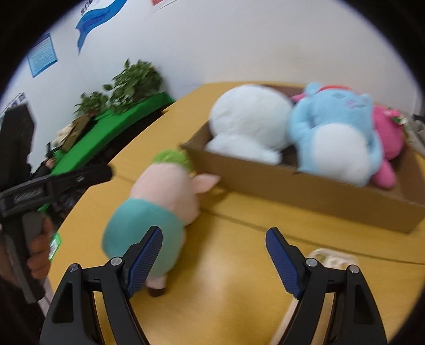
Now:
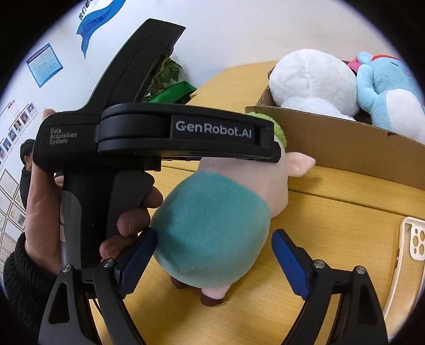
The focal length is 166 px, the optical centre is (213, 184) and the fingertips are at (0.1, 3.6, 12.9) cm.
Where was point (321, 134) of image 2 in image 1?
[229, 170]
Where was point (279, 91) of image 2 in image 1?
[213, 126]
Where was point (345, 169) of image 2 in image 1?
[259, 196]
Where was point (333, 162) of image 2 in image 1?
[245, 189]
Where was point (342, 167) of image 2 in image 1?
[256, 195]
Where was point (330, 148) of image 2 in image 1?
[240, 181]
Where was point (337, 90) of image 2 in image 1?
[261, 128]
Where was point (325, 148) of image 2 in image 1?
[236, 181]
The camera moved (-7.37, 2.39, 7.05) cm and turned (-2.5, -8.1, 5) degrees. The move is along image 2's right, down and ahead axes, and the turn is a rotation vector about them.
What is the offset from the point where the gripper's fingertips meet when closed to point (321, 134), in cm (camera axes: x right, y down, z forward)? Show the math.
Same point in image 1: (229, 170)
Lens distortion: too large to triangulate
Depth: about 16.2 cm
Right of the camera: about 12.9 cm
Down from the camera: about -5.9 cm
From the fingertips = (right, down, depth) - fingertips = (12.9, -5.9, 16.2) - (0.1, 3.6, 12.9) = (12.8, -9.5, 3.3) cm
Would the fingertips close on that exact spot? no
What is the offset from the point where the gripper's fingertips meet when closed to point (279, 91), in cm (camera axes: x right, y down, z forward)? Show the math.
Same point in image 1: (213, 126)
Lens distortion: too large to triangulate
Depth: about 20.9 cm
Right of the camera: about 9.9 cm
Down from the camera: about -14.1 cm
From the fingertips = (right, down, depth) - fingertips = (9.9, -14.1, 20.9) - (0.1, 3.6, 12.9) = (9.8, -17.7, 8.0) cm
Would the fingertips close on that exact spot? no
